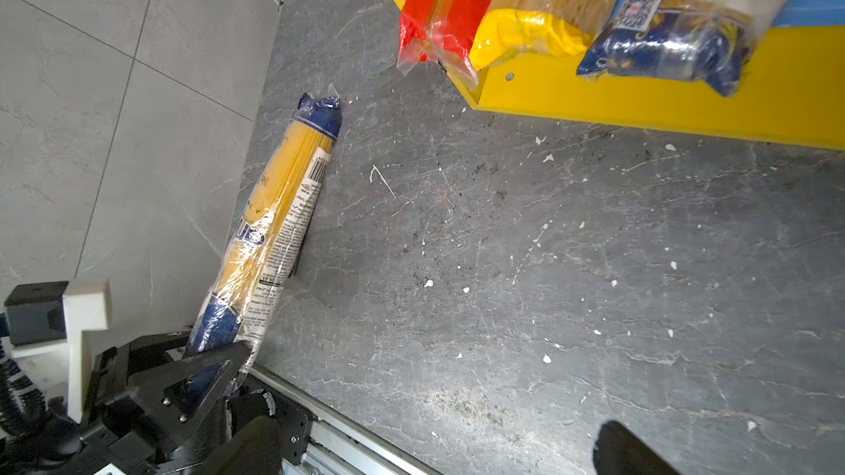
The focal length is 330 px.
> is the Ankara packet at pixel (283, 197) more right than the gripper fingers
nope
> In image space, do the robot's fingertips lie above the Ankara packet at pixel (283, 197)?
nope
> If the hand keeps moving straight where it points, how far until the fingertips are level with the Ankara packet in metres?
0.204
